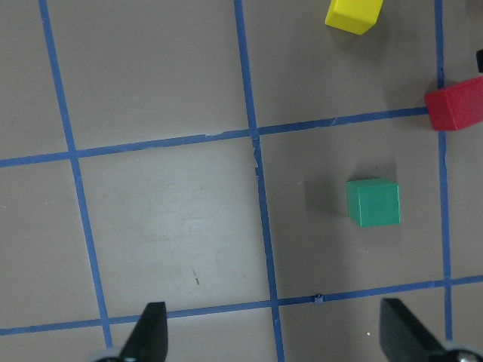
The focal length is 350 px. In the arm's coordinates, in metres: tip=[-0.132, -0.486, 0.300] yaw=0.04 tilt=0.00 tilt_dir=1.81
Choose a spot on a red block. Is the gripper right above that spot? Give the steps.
Red block: at (455, 105)
Going straight down, the gripper lands at: (254, 200)
Error right in the picture: about 0.230 m
Error up in the picture: about 0.113 m
Picture right, in the arm's axes = (cos(yaw), sin(yaw)) = (cos(0.04), sin(0.04)) = (0.999, 0.040)
Picture up, in the arm's axes = (-sin(yaw), cos(yaw)) = (-0.040, 0.999)
Move = error right * picture right + error up * picture up = 0.230 * (0.999, 0.040) + 0.113 * (-0.040, 0.999) = (0.225, 0.122) m
Goal = tip + move = (-0.132, -0.486) + (0.225, 0.122) = (0.093, -0.364) m
Distance to move = sqrt(0.225^2 + 0.122^2) = 0.256 m
Lined up (within 0.02 m)? 0.256 >= 0.02, so no
